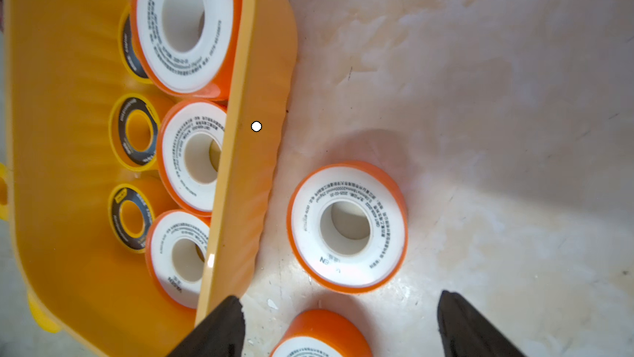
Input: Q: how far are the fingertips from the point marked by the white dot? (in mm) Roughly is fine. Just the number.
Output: 89
